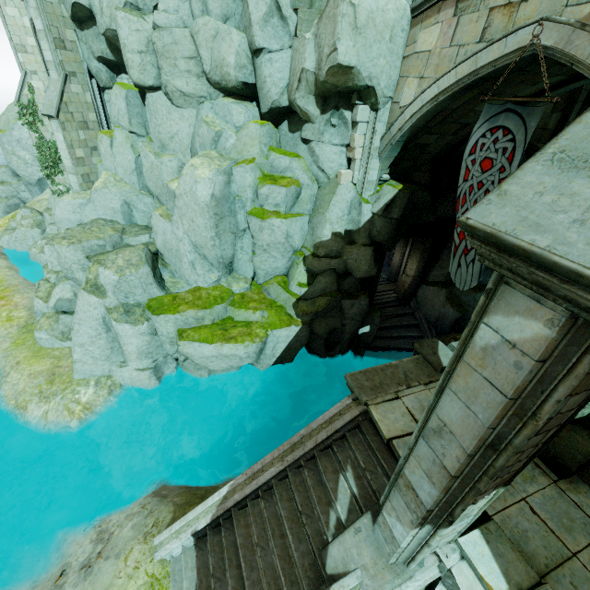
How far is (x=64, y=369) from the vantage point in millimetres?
12414

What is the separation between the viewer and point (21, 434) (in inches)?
421

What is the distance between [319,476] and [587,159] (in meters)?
6.62

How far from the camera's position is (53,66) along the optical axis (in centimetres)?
1374

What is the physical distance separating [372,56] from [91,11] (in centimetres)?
1265

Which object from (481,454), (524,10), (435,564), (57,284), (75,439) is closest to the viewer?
(481,454)

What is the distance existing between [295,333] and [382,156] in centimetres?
777

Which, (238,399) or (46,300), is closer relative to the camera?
(238,399)

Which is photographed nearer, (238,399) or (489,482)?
(489,482)

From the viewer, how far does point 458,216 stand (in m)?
8.54

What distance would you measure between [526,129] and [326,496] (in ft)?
28.8

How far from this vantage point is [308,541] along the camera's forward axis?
18.8 feet

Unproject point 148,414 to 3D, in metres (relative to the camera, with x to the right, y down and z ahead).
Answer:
(-5.96, 4.87, 12.04)

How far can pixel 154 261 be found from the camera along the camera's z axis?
12.6 metres

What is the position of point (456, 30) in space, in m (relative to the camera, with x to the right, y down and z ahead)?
(4.18, -6.82, 7.61)

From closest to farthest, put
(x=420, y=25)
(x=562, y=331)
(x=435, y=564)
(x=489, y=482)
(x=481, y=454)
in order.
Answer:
(x=562, y=331), (x=481, y=454), (x=489, y=482), (x=435, y=564), (x=420, y=25)

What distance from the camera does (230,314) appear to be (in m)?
12.8

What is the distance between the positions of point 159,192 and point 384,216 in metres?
11.3

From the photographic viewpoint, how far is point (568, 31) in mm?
5484

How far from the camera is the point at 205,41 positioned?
37.1ft

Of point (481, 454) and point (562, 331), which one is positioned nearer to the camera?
point (562, 331)

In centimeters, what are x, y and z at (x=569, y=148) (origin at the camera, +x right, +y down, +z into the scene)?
(173, -92, 186)

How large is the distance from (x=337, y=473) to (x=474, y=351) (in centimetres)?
483
